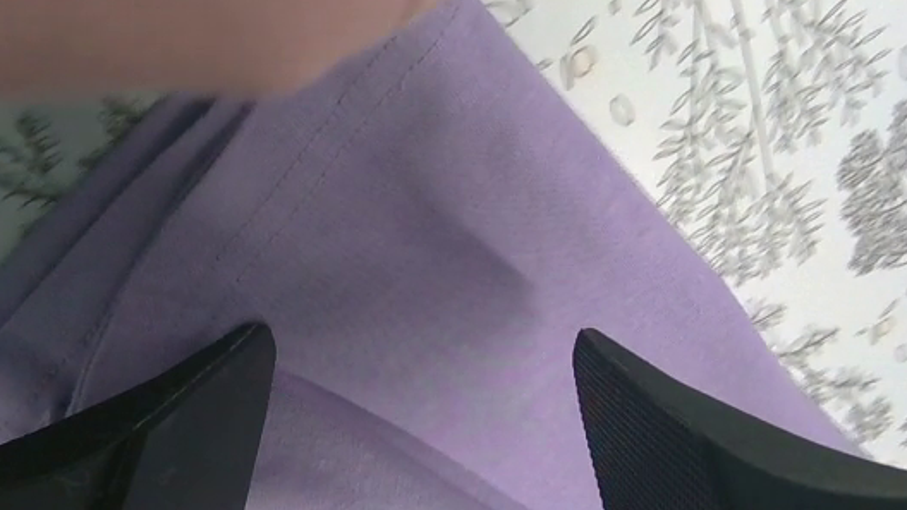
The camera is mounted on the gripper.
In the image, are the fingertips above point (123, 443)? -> yes
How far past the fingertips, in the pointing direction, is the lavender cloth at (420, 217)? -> 2.3 cm
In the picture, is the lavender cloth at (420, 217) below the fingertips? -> no
